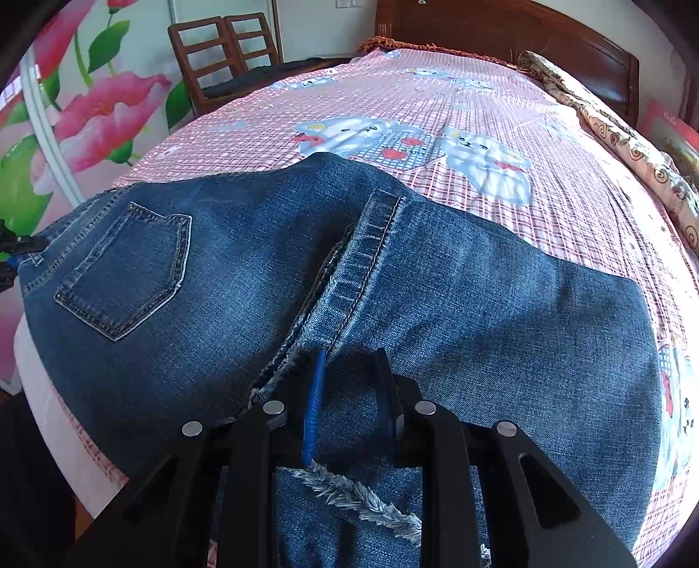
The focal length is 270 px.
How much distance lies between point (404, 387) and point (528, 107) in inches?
31.25

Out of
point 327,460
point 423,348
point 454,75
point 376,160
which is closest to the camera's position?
point 327,460

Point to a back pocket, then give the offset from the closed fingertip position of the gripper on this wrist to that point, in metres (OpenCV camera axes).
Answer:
(127, 271), offset (-0.166, -0.052, 0.020)

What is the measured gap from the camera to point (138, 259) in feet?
0.507

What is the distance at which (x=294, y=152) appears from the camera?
0.832 feet

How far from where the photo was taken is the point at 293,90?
46.6 centimetres

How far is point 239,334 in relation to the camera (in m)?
0.129

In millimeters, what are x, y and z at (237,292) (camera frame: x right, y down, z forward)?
(-63, 0, 143)

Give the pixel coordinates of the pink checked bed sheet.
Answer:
[437,88]

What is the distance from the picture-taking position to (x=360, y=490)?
8.2cm

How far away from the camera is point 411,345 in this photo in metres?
0.116

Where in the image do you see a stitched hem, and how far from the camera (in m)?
(372, 245), 0.135 m

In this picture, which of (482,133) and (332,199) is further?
(482,133)

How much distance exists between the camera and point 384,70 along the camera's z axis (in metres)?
0.611

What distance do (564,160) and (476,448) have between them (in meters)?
0.446

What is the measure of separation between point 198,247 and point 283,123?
0.849ft

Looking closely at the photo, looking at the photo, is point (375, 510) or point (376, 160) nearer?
point (375, 510)

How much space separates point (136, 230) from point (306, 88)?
20.27 inches

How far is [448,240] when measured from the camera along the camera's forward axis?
0.138 m

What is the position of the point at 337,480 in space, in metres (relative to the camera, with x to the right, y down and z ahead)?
(-0.005, 0.071, 0.085)
